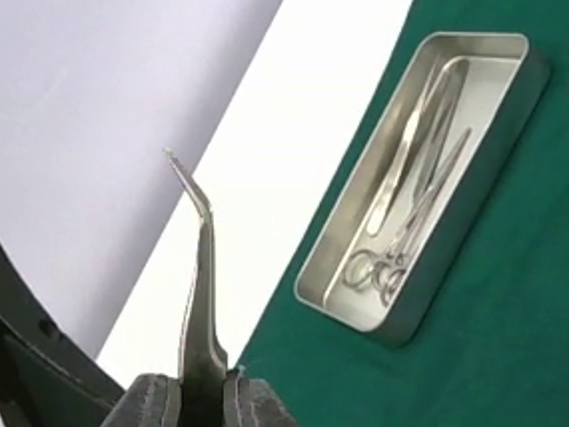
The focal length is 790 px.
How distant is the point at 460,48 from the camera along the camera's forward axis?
0.545 m

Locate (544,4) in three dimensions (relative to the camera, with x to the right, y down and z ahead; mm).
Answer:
(160, -129, 519)

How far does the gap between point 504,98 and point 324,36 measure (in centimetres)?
24.6

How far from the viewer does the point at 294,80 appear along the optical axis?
2.273 ft

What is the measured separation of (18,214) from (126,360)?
0.164 m

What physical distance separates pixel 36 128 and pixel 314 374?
34.6 cm

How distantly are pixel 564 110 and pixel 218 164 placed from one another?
1.086 ft

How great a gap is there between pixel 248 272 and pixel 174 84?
0.233 m

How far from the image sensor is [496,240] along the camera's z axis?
467mm

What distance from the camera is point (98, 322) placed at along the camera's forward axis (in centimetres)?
76.4

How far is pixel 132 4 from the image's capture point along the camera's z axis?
719 millimetres

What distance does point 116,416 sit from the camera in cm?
11.1

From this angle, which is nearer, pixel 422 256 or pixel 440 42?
pixel 422 256

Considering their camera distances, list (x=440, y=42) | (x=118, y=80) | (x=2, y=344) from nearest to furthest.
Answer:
(x=2, y=344) → (x=440, y=42) → (x=118, y=80)

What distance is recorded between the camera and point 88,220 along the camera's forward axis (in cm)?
73.5

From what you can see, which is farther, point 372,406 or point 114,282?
point 114,282

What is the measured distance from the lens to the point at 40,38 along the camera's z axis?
26.60 inches

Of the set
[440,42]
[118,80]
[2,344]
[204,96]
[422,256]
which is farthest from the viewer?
[204,96]

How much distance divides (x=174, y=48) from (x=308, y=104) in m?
0.166

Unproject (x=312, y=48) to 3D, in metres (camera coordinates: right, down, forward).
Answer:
(0.022, -0.140, 0.694)

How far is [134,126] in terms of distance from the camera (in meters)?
0.744

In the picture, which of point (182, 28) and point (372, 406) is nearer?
point (372, 406)

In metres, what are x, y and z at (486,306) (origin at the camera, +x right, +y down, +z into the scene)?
(0.112, 0.053, 0.450)
